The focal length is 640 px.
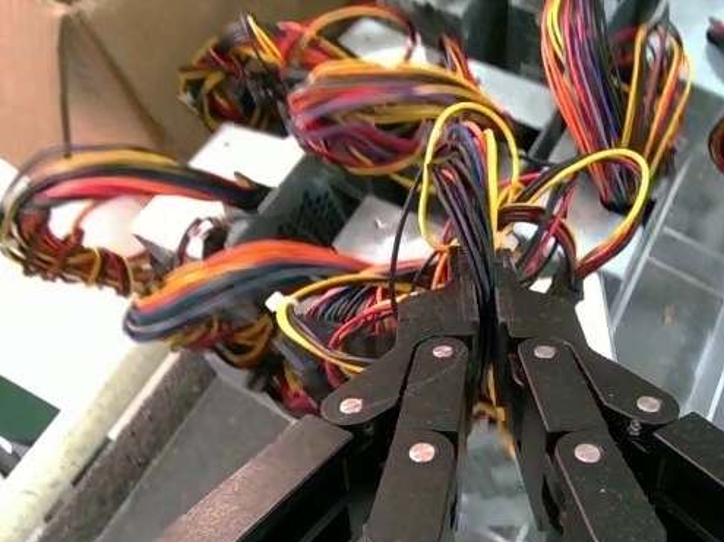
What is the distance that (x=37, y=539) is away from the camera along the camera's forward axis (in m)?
0.385

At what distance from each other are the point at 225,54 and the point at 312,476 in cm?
33.2

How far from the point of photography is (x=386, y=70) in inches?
11.91

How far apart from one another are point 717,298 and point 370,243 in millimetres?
292

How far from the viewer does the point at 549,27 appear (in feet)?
1.038

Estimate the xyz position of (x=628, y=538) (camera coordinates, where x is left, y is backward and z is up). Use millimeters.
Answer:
(-31, -72, -31)

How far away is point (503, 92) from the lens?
37.0cm

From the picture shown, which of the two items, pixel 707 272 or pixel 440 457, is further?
pixel 707 272

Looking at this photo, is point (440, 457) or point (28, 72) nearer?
point (440, 457)

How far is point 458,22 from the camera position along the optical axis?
15.86 inches

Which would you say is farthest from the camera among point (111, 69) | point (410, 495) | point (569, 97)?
point (111, 69)

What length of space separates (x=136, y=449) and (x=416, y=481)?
0.395 m

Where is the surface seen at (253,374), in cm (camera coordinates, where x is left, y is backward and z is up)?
(6.0, -37.1, -5.9)

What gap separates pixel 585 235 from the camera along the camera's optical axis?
1.078ft

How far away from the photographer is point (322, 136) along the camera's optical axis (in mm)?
314

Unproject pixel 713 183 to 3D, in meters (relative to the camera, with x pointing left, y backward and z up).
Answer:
(-0.289, -0.493, 0.072)

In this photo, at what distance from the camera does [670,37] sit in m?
0.321

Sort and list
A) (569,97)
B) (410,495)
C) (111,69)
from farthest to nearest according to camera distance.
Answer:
1. (111,69)
2. (569,97)
3. (410,495)

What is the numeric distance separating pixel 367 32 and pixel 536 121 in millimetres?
121

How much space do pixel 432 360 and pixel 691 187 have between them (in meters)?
0.466

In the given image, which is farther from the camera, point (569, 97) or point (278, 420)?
point (278, 420)

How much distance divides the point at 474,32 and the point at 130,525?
391mm

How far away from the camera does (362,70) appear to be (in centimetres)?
30.5
